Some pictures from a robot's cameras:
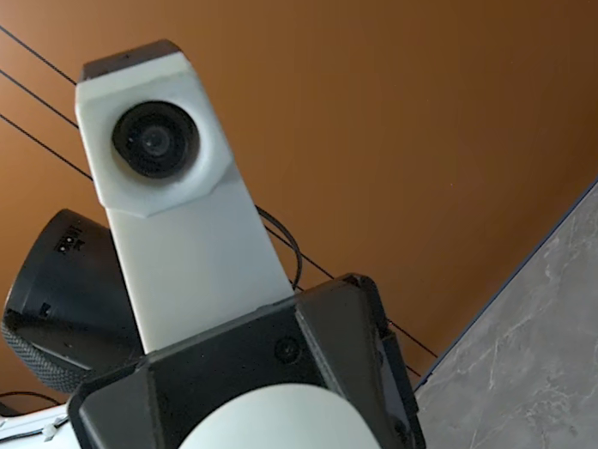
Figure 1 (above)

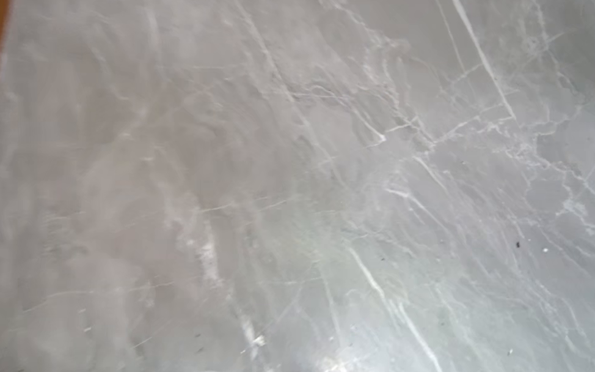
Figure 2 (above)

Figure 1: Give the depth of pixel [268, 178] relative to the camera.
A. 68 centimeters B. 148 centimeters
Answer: A.
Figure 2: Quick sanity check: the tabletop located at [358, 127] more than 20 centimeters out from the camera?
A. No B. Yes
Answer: B.
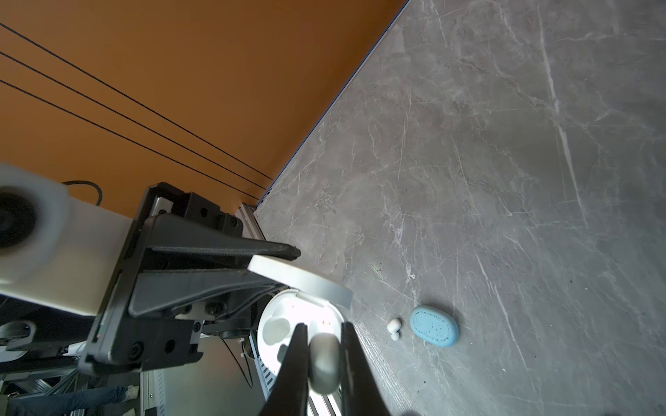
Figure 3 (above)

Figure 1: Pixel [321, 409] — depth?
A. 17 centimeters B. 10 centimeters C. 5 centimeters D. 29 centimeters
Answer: B.
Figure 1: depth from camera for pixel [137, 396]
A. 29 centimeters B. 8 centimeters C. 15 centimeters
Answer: C.
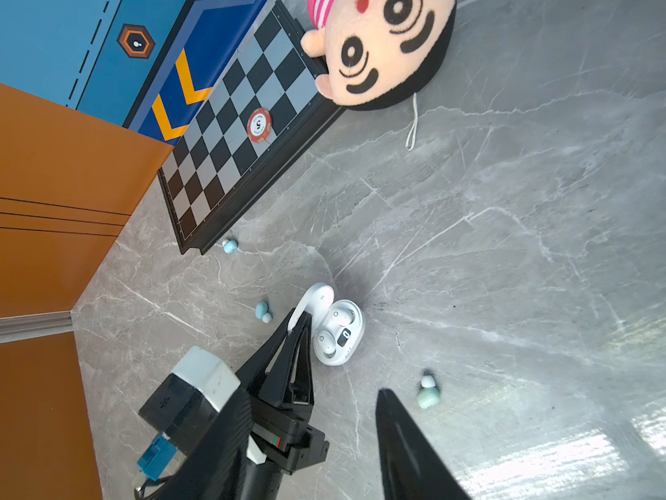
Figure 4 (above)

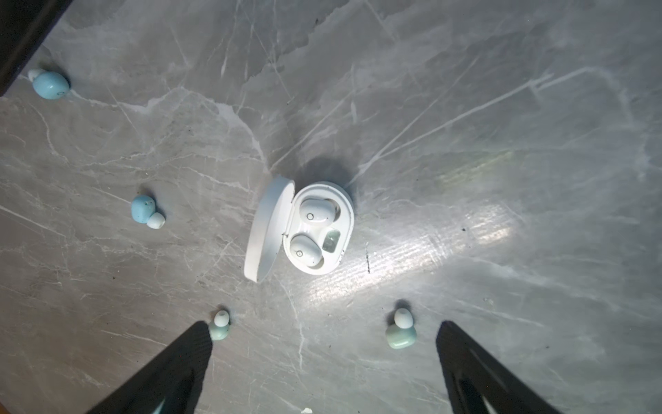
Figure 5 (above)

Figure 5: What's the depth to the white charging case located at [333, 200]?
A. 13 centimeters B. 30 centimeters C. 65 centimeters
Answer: A.
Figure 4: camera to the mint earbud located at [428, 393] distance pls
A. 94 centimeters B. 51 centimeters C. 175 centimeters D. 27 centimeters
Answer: D.
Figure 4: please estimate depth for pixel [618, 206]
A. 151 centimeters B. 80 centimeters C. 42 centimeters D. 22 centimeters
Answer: D.
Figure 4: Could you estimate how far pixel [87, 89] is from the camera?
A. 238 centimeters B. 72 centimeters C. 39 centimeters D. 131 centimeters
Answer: C.
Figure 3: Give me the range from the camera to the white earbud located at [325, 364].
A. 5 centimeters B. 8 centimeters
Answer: B.
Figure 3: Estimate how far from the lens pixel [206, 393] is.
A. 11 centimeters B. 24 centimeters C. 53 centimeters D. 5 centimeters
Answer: C.
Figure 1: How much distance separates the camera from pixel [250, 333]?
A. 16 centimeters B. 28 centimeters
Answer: A.
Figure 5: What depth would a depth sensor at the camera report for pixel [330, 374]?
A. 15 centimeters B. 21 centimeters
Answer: B.
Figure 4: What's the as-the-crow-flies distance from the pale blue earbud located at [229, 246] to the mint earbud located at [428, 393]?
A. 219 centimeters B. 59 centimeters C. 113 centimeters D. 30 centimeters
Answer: D.
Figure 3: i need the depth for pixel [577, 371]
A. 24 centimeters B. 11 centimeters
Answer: A.
